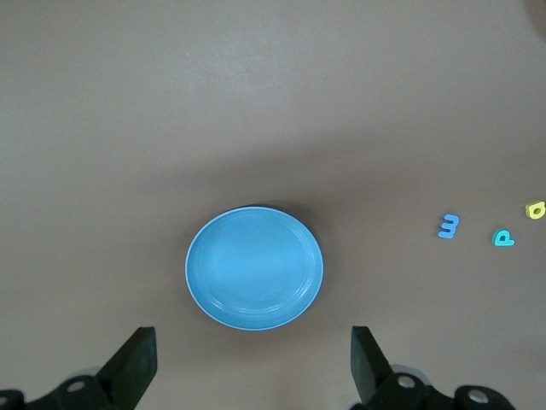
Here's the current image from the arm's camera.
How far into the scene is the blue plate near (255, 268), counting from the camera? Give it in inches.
roughly 19.4 inches
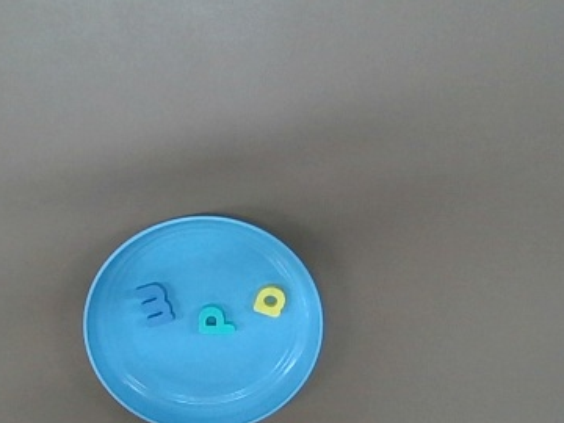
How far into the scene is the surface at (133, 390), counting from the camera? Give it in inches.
roughly 20.0 inches
